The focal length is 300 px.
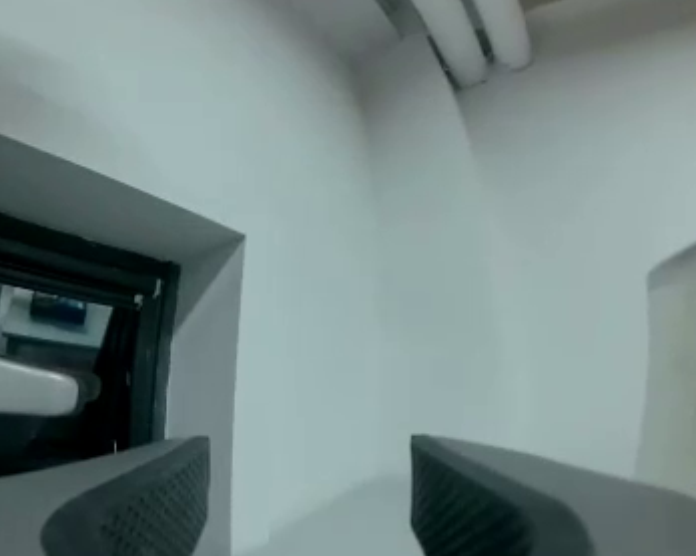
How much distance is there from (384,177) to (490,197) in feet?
1.367

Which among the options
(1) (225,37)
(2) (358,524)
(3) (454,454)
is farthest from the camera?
(1) (225,37)

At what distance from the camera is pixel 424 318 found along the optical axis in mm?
950

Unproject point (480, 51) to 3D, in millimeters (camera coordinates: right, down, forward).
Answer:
(613, -1001, 1143)

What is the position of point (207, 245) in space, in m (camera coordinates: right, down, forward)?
(-0.304, -0.073, 0.612)

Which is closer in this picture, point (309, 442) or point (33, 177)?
point (33, 177)

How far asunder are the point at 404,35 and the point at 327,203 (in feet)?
3.763

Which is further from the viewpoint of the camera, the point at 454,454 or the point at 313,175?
the point at 313,175

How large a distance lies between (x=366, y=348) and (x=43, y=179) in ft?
2.854

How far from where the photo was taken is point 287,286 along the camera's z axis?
0.655 metres

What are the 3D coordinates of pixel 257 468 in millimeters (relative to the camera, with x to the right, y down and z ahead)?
(-159, 355, 483)

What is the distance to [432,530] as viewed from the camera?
0.242ft

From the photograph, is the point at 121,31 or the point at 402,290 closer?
the point at 121,31

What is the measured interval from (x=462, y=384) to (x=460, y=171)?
0.693m

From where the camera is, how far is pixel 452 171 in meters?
1.025

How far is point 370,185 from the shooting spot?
1.168 metres

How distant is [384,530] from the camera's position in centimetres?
51.1

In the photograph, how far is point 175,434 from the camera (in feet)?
1.827

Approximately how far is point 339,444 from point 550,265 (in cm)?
86.9

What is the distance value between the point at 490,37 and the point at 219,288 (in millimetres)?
1499

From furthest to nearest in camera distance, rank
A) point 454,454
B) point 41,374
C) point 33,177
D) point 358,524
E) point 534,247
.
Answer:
point 534,247, point 358,524, point 33,177, point 41,374, point 454,454

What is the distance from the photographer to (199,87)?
53.4 cm

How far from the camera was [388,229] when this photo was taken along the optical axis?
3.623 ft
